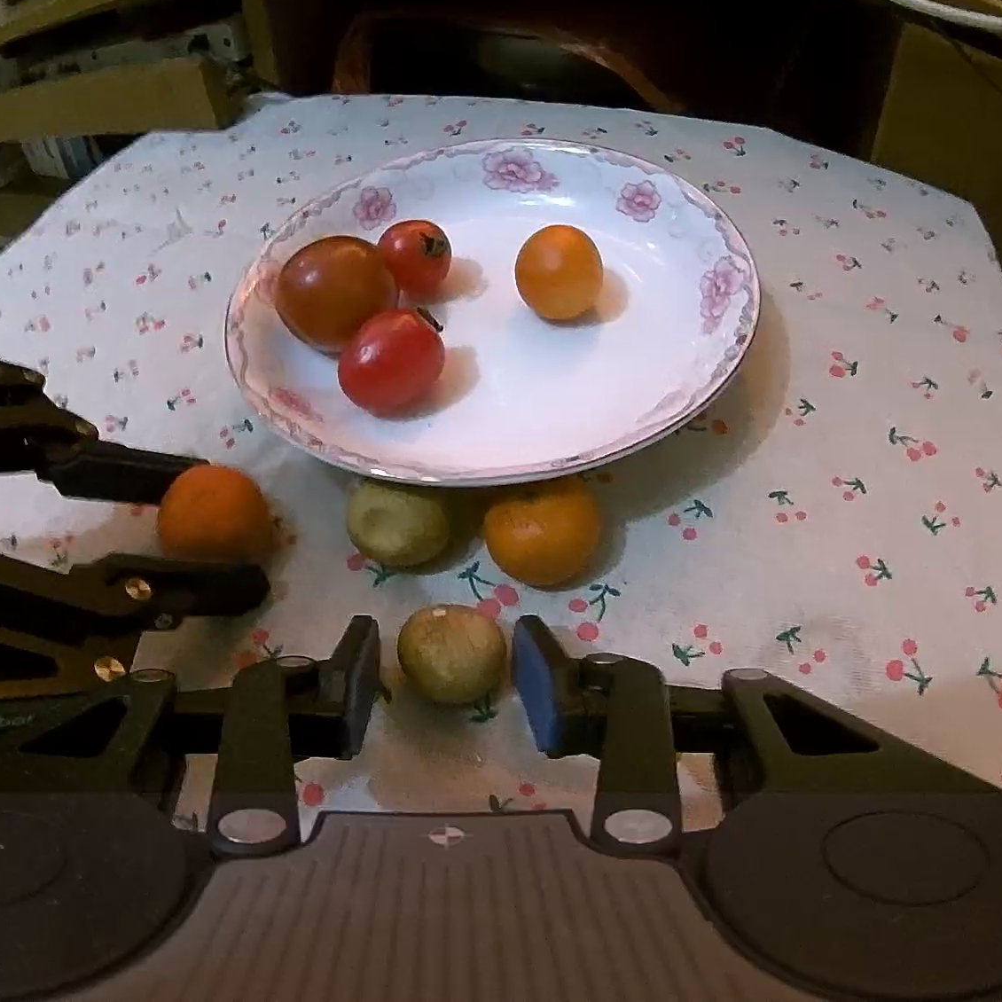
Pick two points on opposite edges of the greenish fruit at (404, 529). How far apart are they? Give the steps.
Actual size ≈ 3.0 cm
Opposite edges: (345, 518), (453, 539)
Size in the image = sqrt((453 - 345)^2 + (539 - 518)^2) = 110 px
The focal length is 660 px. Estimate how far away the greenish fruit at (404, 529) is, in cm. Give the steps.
Depth = focal length * actual size / size in the image = 660 * 3.0 / 110 = 18.0 cm
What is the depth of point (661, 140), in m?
0.303
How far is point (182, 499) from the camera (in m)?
0.176
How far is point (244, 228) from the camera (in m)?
0.305
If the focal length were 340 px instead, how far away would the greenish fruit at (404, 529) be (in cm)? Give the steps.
Depth = focal length * actual size / size in the image = 340 * 3.0 / 110 = 9.3 cm
